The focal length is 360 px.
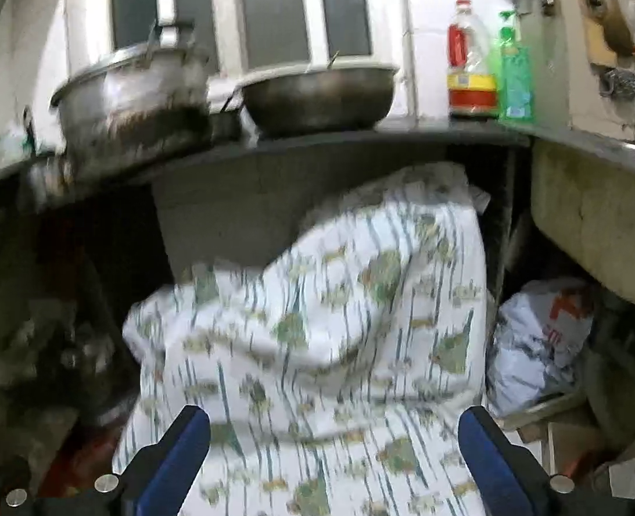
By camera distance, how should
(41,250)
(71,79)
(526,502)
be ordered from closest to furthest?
1. (526,502)
2. (71,79)
3. (41,250)

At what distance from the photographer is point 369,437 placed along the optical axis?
0.55 metres

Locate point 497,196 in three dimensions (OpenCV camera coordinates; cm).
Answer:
(29.2, -11.0, 53.1)

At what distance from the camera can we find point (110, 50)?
794mm

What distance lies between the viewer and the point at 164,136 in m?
0.46

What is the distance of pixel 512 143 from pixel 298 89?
0.30 meters

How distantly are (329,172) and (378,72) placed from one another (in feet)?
1.24

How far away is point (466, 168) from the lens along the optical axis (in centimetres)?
61.3

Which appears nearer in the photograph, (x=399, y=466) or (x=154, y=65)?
(x=154, y=65)

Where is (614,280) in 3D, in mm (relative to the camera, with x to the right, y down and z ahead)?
(342, 11, 307)

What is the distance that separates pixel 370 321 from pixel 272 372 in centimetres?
16.7

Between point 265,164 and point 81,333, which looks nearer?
point 81,333

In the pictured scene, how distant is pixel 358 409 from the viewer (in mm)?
576

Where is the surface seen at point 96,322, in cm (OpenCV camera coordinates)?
(-47.7, 12.0, 65.5)

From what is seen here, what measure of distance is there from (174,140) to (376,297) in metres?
0.37

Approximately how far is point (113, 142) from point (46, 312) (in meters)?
0.63

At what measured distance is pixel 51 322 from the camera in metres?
0.72

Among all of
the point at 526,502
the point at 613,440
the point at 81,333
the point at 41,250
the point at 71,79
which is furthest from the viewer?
the point at 41,250

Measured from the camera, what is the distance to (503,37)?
1.974 feet

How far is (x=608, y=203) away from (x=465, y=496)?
1.469ft

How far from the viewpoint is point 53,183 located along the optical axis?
0.56 meters

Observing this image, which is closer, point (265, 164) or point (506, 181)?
point (506, 181)

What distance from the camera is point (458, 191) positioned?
531 millimetres
